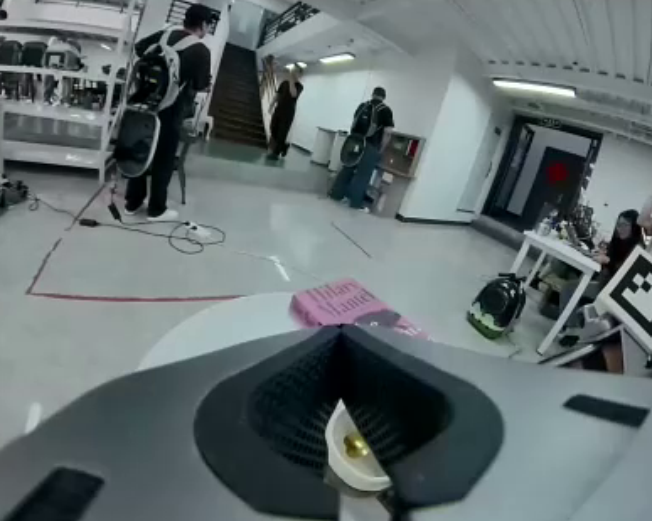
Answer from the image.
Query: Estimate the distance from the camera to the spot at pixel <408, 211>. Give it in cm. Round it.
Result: Looks like 366 centimetres.
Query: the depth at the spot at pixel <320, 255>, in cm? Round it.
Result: Somewhere near 211 centimetres.
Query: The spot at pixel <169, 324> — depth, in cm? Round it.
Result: That's 110 centimetres.
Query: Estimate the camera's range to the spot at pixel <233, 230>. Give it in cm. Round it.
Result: 204 centimetres or so.
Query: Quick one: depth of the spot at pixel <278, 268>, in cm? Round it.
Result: About 178 centimetres.
